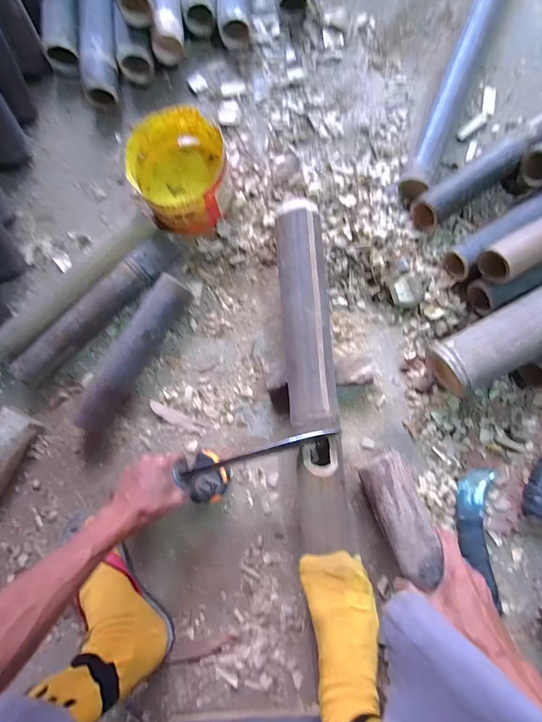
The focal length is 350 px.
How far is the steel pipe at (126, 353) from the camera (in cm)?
55.5
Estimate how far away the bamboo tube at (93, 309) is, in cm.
56.0
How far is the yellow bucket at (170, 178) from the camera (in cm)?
55.1
